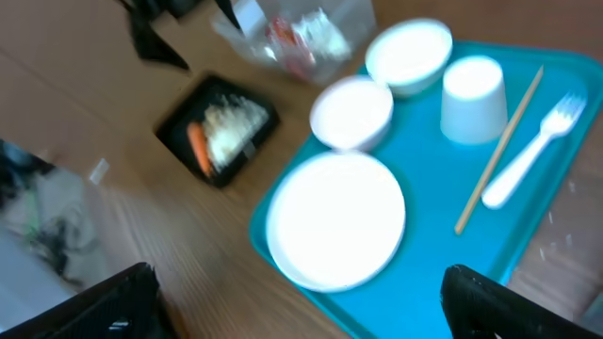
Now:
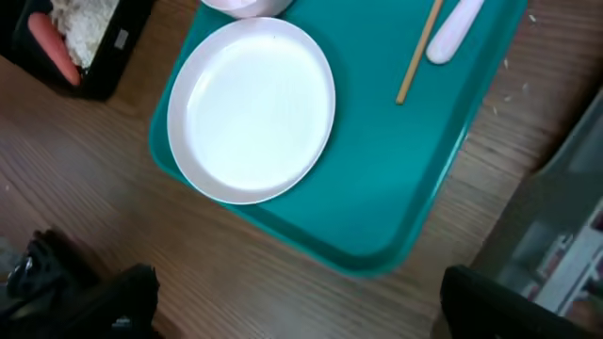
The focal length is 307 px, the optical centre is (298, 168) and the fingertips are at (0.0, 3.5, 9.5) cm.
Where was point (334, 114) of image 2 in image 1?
[403, 232]
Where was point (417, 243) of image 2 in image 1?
out of view
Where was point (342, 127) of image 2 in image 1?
[408, 245]
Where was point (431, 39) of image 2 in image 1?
[485, 186]
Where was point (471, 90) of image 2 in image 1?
[518, 234]
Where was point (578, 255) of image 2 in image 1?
out of view
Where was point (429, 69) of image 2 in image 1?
[483, 211]
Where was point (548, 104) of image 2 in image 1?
[590, 257]
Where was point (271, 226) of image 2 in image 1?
[335, 314]
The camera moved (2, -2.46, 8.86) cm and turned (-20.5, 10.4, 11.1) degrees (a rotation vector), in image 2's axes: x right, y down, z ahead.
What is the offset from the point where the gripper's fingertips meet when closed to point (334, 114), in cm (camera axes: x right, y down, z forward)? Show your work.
In image 1: (403, 232)
Lens distortion: small
Without the rotation = (403, 232) rotated by (20.5, -10.4, -11.1) degrees = (343, 106)
Shift in x = 343 − 334 = 9 px, too small to triangulate
Depth by eye ≈ 26.9 cm
Right of the camera = (x − centre x) × depth / focal length = (334 − 298) × 26.9 / 307 = 3.2 cm
Down from the camera = (y − centre y) × depth / focal length = (114 − 168) × 26.9 / 307 = -4.7 cm
From the fingertips = (right, down, depth) − fingertips = (3.2, -4.7, 26.9) − (0.0, 3.5, 9.5) = (3.2, -8.2, 17.4) cm
Between the fingers? no
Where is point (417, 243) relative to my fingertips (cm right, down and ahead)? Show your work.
In image 1: out of view, so can't triangulate
Depth by eye ≈ 25.7 cm
Right of the camera = (x − centre x) × depth / focal length = (417 − 298) × 25.7 / 307 = 10.0 cm
Down from the camera = (y − centre y) × depth / focal length = (243 − 168) × 25.7 / 307 = 6.3 cm
From the fingertips = (right, down, depth) − fingertips = (10.0, 6.3, 25.7) − (0.0, 3.5, 9.5) = (10.0, 2.8, 16.2) cm
Between the fingers? no
